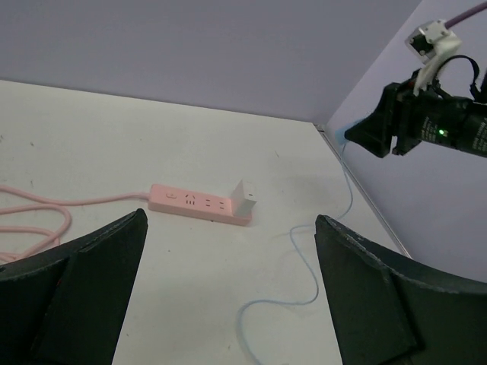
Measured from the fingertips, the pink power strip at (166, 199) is 415 mm away.
